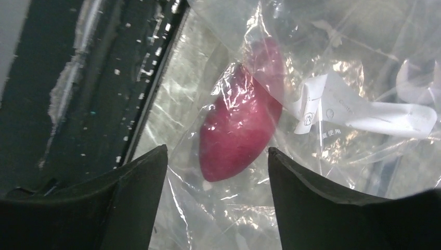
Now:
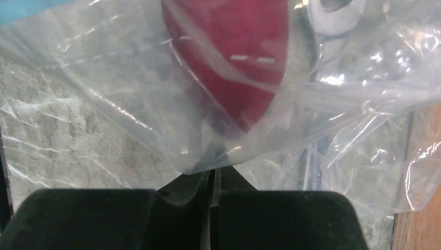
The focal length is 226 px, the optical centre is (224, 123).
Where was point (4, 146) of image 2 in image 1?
[151, 110]
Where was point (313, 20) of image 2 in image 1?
[397, 89]
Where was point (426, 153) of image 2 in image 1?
out of view
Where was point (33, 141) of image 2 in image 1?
[170, 113]
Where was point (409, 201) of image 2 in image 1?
out of view
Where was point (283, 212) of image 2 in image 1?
on the gripper
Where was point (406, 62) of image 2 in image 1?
out of view
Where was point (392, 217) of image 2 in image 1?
out of view
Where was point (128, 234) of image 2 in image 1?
on the gripper
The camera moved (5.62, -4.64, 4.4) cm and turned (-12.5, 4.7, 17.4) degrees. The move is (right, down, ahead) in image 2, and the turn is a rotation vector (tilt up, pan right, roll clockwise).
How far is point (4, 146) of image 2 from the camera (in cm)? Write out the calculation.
In image 1: (151, 110)
Lens distortion: small
With the camera's turn undone = (151, 110) rotated by (12.5, -4.7, -17.4) degrees = (120, 86)
Disparity in x = 120 - 4 = 116 px
Pixels from centre = 120 - 224 = -104 px
Depth = (focal length * move right - pixels from centre * move ahead) / disparity = (226 * 5.62 - (-104) * 4.4) / 116 = (1270.12 - (-457.6)) / 116 = 1727.72 / 116 = 14.9 cm
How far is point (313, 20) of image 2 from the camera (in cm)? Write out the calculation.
In image 1: (397, 89)
Lens distortion: small
With the camera's turn undone = (397, 89) rotated by (12.5, -4.7, -17.4) degrees = (357, -10)
Disparity in x = 357 - 313 = 44 px
Pixels from centre = 357 - 224 = 133 px
Depth = (focal length * move right - pixels from centre * move ahead) / disparity = (226 * 5.62 - 133 * 4.4) / 44 = (1270.12 - 585.2) / 44 = 684.92 / 44 = 15.6 cm
